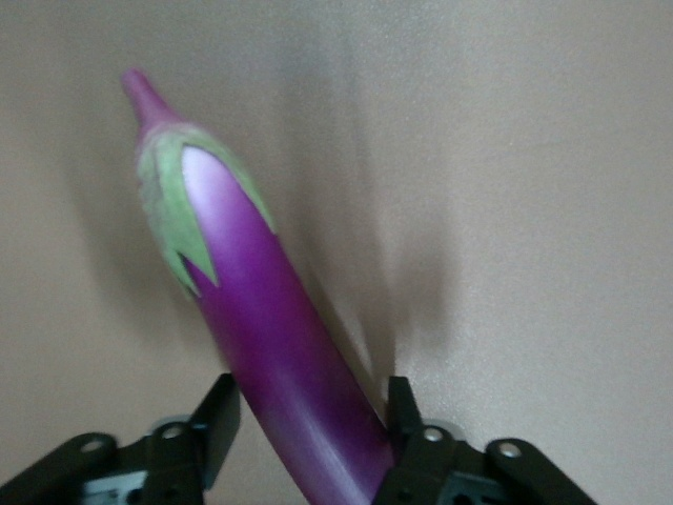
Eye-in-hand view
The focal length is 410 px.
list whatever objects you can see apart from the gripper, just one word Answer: eggplant
How far is the eggplant at pixel x=263, y=327 from me, looking through this camera (millimeters)? Roughly is fine. Reply in plain English. Answer: The eggplant at pixel x=263, y=327 sits 122 mm from the camera.
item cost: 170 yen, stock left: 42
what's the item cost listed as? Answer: the item cost is listed as 170 yen.
I want to know how far point x=302, y=34 is from the camera. Answer in millimeters. Roughly is fine. Reply in plain English. Answer: The depth at point x=302, y=34 is 141 mm.
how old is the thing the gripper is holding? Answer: can't tell from a photo
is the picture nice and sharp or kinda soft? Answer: a bit soft and grainy
Which lies at a shorter distance from the camera: point x=216, y=446 or point x=344, y=317? Reply in plain English. Answer: Looking at point x=216, y=446 and point x=344, y=317, what sits nearer the lens is point x=216, y=446.
Determine whether point x=219, y=223 is positioned farther from the camera than point x=44, y=352. Return a boolean. Answer: False
